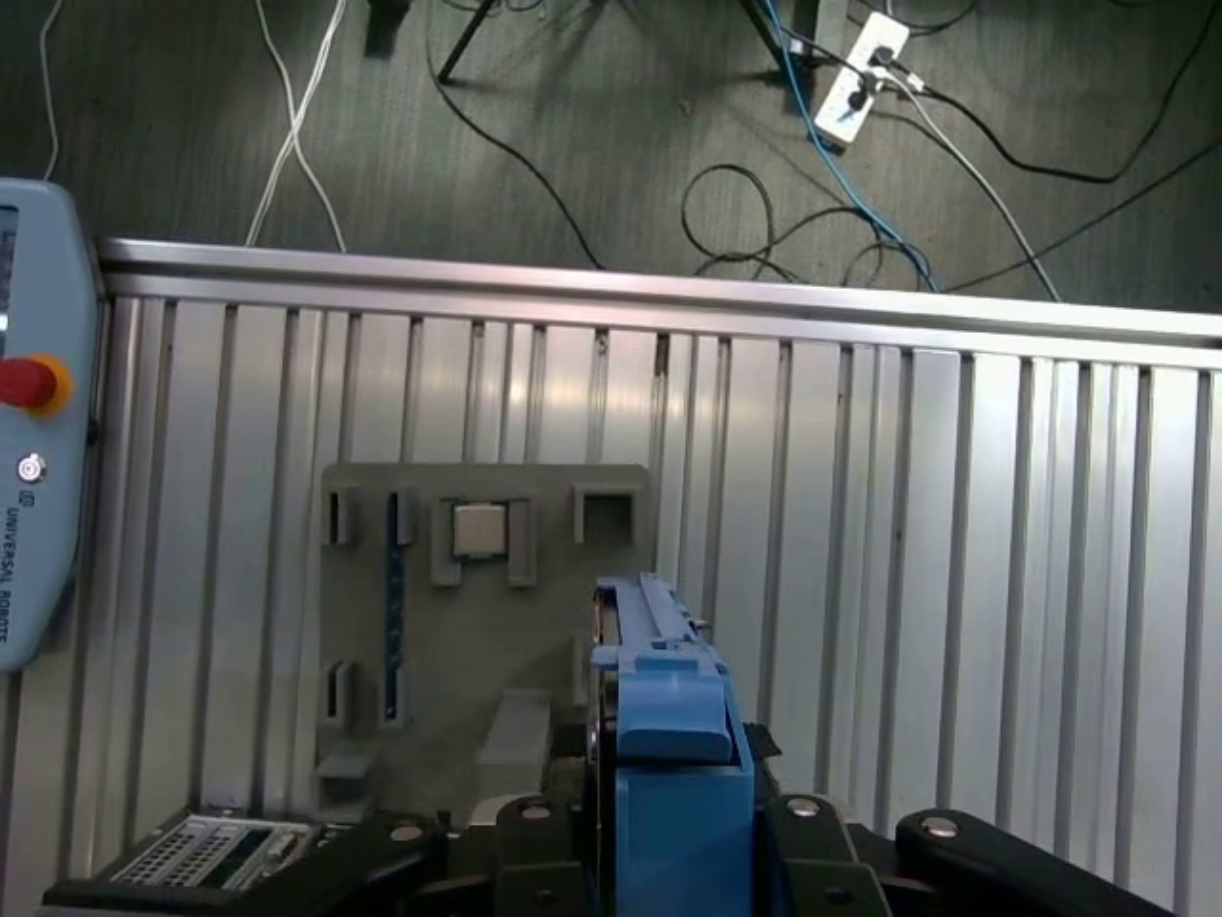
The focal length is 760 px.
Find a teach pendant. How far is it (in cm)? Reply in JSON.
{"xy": [29, 423], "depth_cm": 44.8}
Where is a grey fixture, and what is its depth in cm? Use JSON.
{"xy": [411, 633], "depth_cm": 47.4}
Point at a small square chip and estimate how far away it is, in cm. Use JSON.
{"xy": [482, 530], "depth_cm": 46.8}
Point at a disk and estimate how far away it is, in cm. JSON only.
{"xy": [667, 698], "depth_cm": 12.7}
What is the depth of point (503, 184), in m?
1.344
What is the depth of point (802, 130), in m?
1.352
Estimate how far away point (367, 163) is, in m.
1.342
